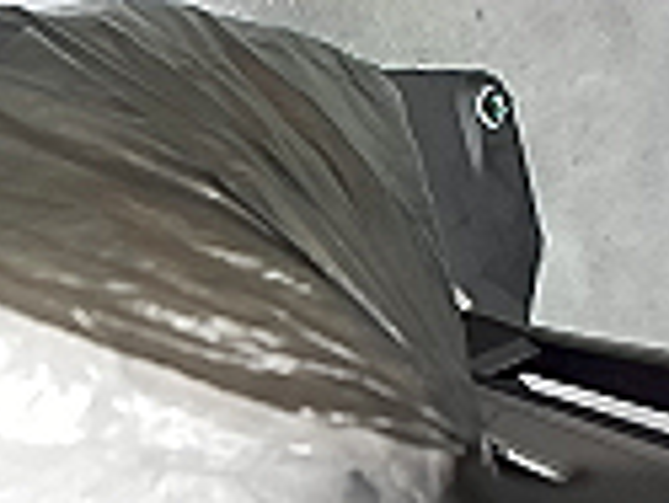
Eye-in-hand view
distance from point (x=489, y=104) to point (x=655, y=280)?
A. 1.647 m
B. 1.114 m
B. 1.114 m
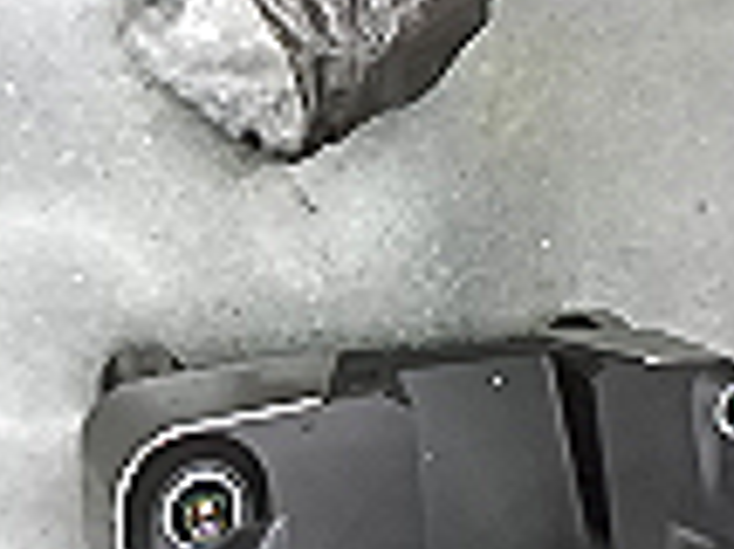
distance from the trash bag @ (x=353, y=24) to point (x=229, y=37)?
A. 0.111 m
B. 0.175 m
A. 0.111 m
